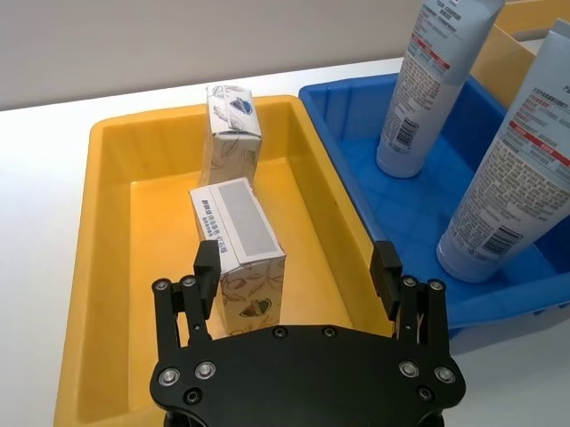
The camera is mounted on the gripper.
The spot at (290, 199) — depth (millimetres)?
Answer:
Depth: 338 mm.
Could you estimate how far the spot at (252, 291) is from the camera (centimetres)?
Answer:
Depth: 19.3 cm.
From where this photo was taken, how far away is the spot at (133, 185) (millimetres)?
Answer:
The camera is 342 mm from the spot at (133, 185).
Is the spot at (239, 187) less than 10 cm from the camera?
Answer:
No.
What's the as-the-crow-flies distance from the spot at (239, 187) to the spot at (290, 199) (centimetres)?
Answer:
It's about 13.9 cm.
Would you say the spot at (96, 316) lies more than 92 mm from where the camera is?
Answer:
Yes.
